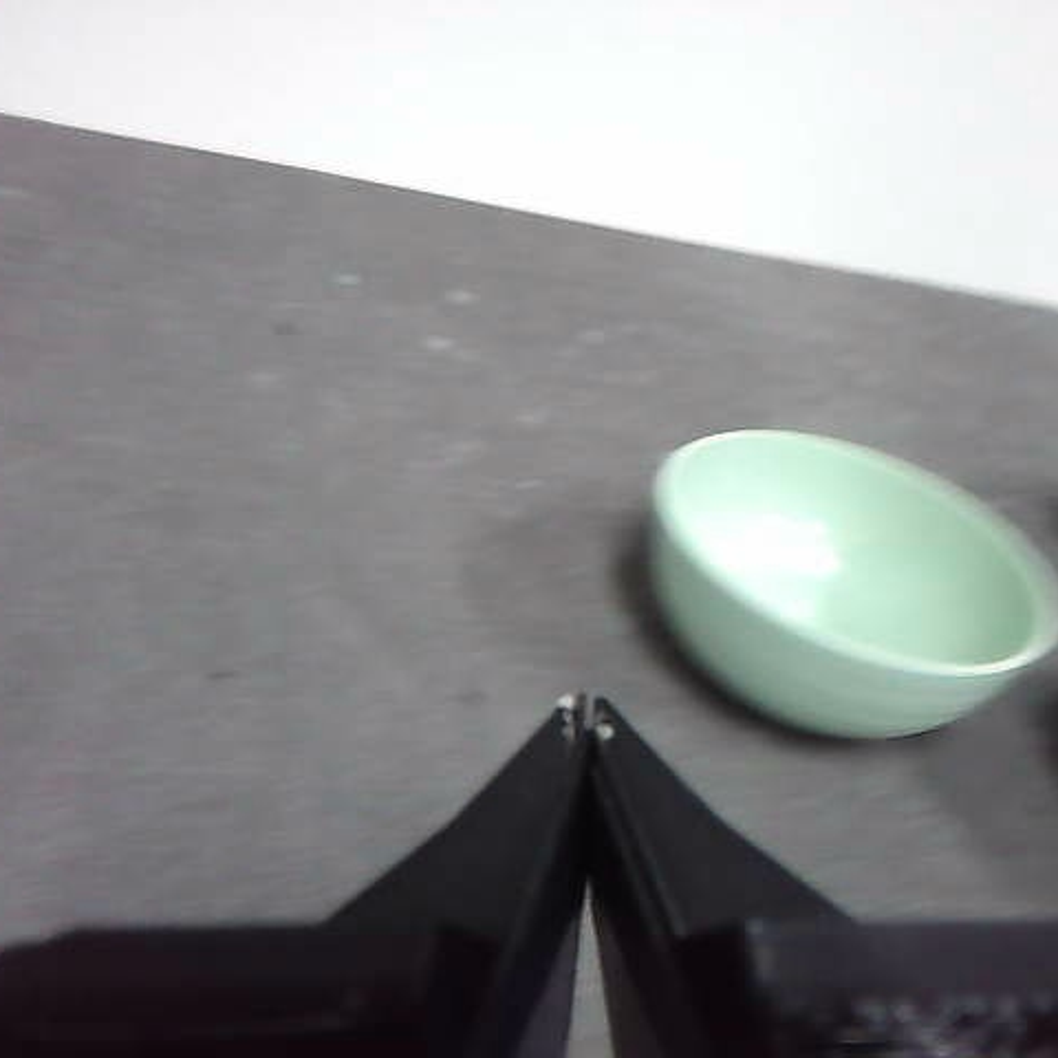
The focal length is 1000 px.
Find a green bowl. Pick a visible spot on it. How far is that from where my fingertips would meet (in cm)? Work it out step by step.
Where the fingertips would meet: at (593, 771), depth ≈ 12.3 cm
Green bowl: at (836, 583), depth ≈ 39.9 cm
Ahead = object depth − fingertip depth = 39.9 − 12.3 = 27.6 cm
Right of the fingertips ≈ 9.9 cm
Down from the fingertips ≈ -0.9 cm
Distance = √(ahead² + right² + down²) = √(27.6² + 9.9² + (-0.9)²) = 29.3 cm
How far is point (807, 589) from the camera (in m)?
0.397
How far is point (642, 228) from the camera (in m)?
0.763
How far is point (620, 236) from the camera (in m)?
0.765
